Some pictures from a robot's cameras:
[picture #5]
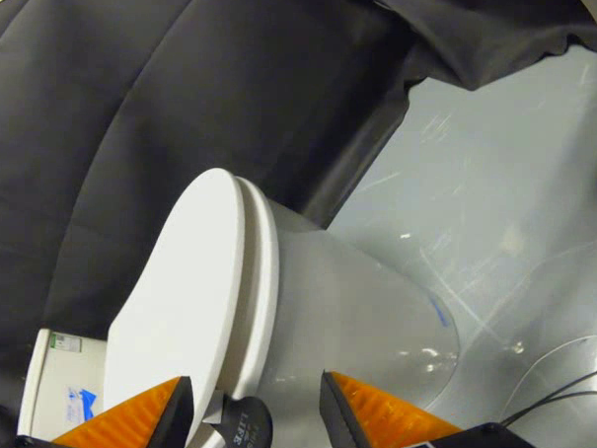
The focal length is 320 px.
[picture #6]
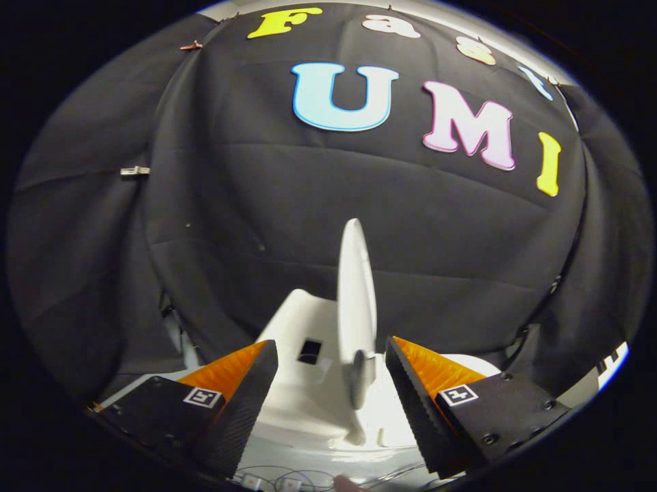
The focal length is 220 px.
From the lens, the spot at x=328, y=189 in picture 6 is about 61 centimeters away.
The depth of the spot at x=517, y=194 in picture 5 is 42 centimeters.
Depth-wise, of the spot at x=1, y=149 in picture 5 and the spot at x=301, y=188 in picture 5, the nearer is the spot at x=1, y=149 in picture 5.
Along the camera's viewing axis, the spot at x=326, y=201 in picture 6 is 62 centimeters out.
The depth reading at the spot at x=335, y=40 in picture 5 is 64 centimeters.
